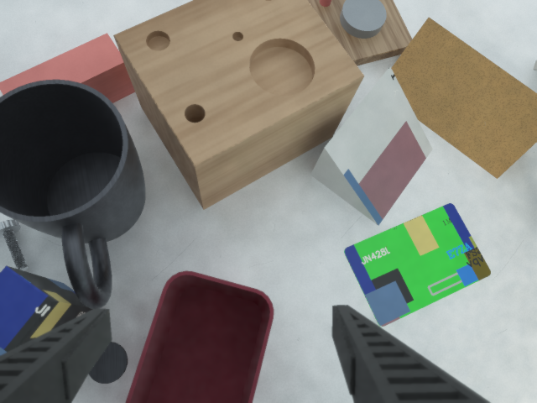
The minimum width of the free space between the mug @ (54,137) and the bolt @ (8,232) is 0.6 inches.
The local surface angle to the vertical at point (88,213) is 0 deg.
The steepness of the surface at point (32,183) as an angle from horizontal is 84 deg.
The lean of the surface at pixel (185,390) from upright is 90 deg.
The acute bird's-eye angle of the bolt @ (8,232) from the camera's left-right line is 61 deg.
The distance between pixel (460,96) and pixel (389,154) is 2.7 inches.
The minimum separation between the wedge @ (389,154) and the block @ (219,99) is 0.2 inches.
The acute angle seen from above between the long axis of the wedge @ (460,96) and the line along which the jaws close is 40 deg.
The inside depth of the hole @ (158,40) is 0.2 inches.
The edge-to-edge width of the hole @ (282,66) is 1.4 inches.
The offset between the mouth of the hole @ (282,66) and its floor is 0.3 inches.
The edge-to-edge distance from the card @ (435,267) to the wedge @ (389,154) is 0.2 inches.
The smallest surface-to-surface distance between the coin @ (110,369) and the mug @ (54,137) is 1.3 inches.
